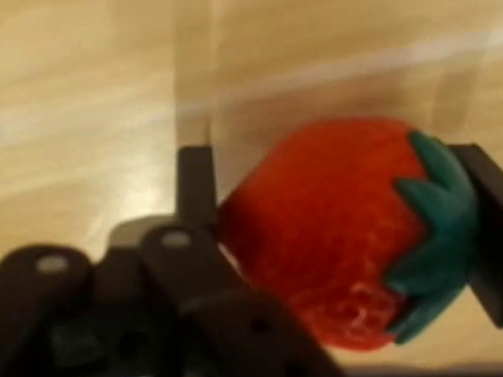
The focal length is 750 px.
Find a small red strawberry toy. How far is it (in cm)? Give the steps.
Location: (327, 223)
Edges: (277, 146), (447, 306)
Apparent size = √((447 - 277)² + (306 - 146)²) = 233 px
Real size ≈ 4.4 cm
Depth = focal length × real size / apparent size = 750 × 4.4 / 233 = 14.2 cm
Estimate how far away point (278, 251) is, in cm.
14.0
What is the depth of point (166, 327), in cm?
11.3
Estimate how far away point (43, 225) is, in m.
0.168
